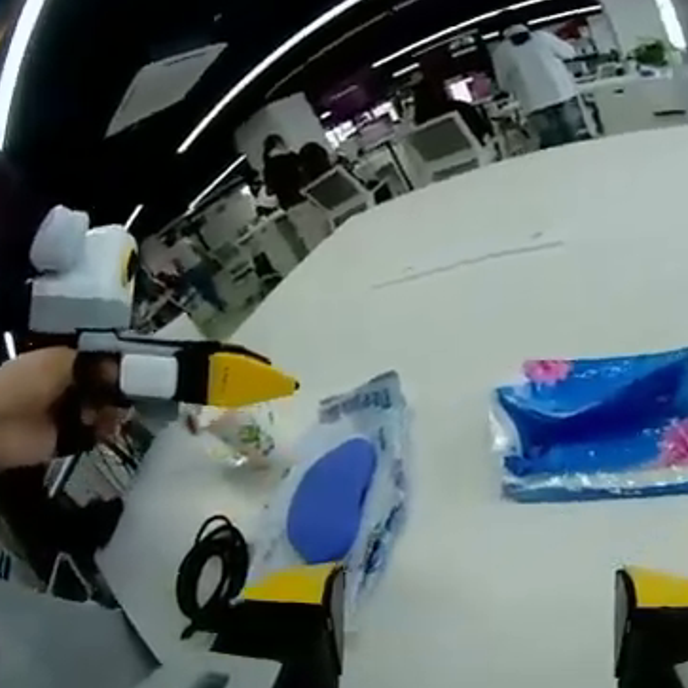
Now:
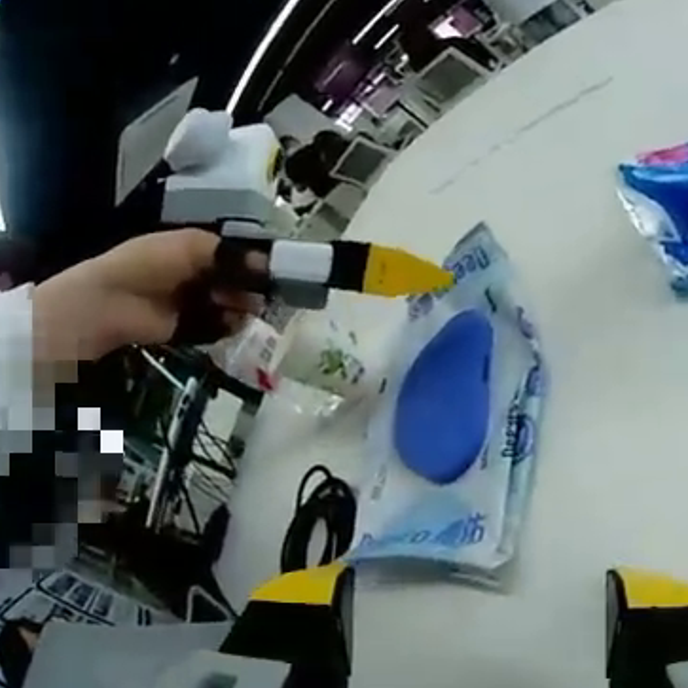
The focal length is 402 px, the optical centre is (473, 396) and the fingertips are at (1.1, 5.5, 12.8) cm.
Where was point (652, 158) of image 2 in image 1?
[537, 367]
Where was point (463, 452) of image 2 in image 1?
[334, 549]
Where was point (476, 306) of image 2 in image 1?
[370, 438]
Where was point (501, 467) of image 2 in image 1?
[357, 572]
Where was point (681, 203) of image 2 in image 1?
[531, 430]
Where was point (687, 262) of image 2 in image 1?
[517, 474]
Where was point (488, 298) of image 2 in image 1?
[380, 436]
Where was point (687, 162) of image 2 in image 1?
[561, 381]
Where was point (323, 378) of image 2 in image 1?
[240, 443]
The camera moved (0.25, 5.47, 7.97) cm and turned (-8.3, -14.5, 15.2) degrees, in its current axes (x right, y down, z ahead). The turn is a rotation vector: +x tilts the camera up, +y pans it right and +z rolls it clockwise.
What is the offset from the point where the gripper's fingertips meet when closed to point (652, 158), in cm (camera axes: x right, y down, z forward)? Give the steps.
Match in image 1: (537, 367)
Lens distortion: too large to triangulate
Depth by eye ≈ 18.3 cm
Right of the camera ≈ 10.2 cm
Down from the camera ≈ -13.6 cm
Offset = (right, down, depth) − fingertips = (10.2, -13.6, 18.3) − (1.1, 5.5, 12.8) = (9.1, -19.1, 5.5) cm
Between the fingers? no
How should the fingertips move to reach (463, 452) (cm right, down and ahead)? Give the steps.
Match in image 1: (334, 549)
Lens distortion: too large to triangulate
Depth by eye ≈ 19.9 cm
Right of the camera = (x − centre x) × depth ÷ focal length = (463 − 473) × 19.9 ÷ 402 = -0.5 cm
Down from the camera = (y − centre y) × depth ÷ focal length = (452 − 396) × 19.9 ÷ 402 = 2.8 cm
Offset = (right, down, depth) − fingertips = (-0.5, 2.8, 19.9) − (1.1, 5.5, 12.8) = (-1.6, -2.7, 7.1) cm
Between the fingers? no
